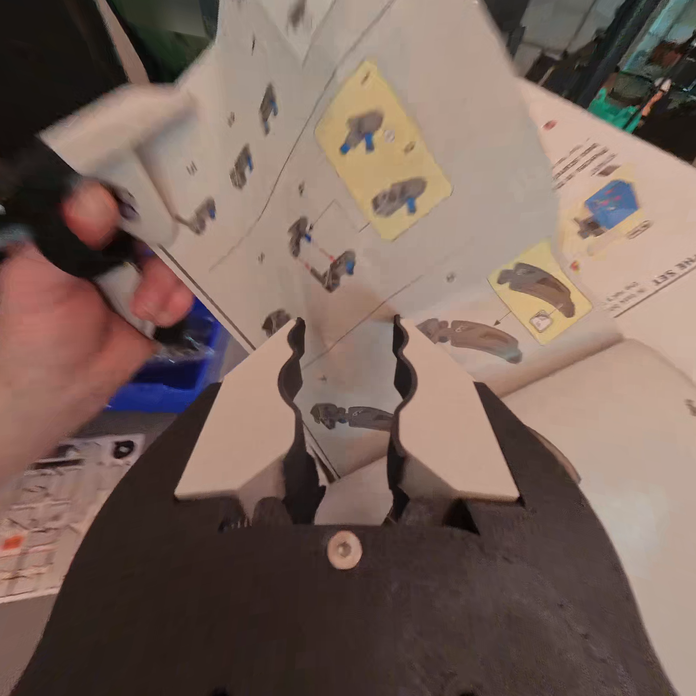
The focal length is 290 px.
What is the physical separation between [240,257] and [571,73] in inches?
118.00

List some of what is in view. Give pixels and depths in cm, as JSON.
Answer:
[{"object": "loose printed sheet", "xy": [56, 489], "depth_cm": 31.8}, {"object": "blue bin", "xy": [181, 376], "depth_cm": 35.9}, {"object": "pale table", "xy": [602, 489], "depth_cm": 13.8}, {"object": "large printed sheet", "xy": [602, 188], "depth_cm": 18.4}]

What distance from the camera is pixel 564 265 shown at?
0.569 ft

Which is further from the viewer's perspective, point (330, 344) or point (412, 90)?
point (330, 344)

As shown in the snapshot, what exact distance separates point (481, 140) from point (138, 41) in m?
2.060

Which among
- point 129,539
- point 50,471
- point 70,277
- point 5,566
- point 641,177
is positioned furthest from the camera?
point 50,471

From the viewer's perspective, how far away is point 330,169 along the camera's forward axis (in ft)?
0.483

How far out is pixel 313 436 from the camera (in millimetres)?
211

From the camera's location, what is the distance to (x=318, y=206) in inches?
6.13

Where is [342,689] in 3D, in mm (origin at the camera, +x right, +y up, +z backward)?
(-1, -43, -37)

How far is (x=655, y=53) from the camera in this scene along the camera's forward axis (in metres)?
4.391

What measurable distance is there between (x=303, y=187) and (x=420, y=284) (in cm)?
8.1

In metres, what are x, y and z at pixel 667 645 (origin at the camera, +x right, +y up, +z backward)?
(0.143, -0.133, -0.131)

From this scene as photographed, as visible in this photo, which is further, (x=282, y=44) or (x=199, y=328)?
(x=199, y=328)

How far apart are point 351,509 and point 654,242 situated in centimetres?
23.0

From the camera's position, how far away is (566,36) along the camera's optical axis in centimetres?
479.4

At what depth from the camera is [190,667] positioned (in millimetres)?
38

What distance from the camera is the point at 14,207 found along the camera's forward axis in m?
0.130
